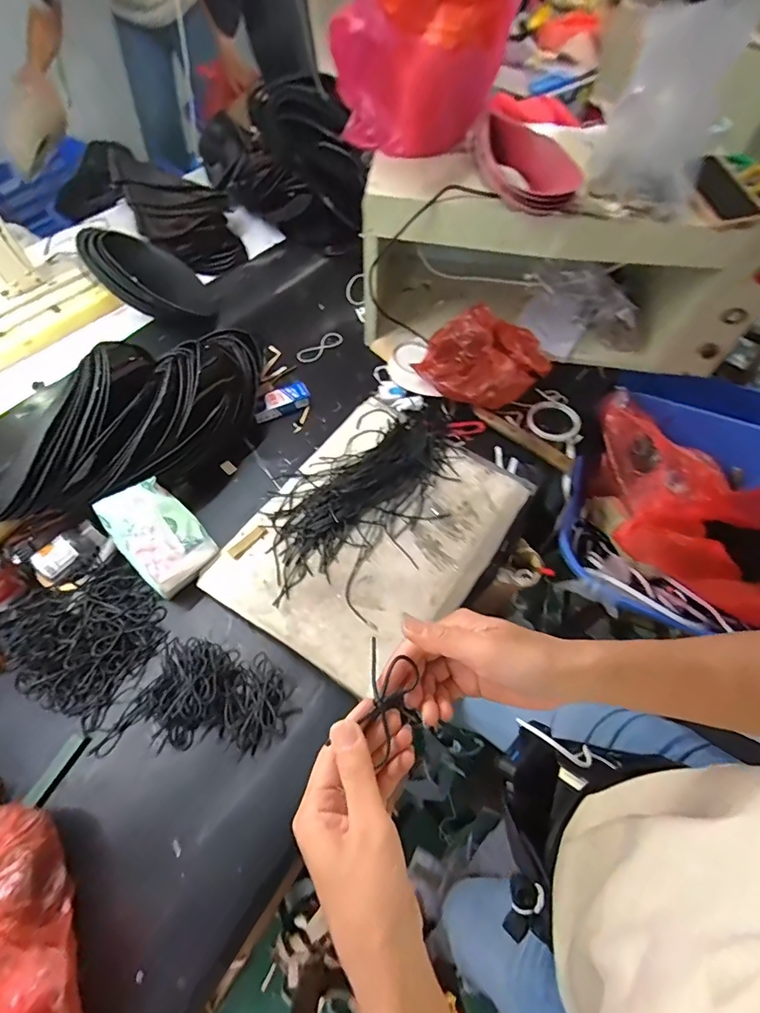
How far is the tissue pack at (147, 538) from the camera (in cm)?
62.3
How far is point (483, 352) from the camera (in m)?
0.77
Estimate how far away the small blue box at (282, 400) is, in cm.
81.8
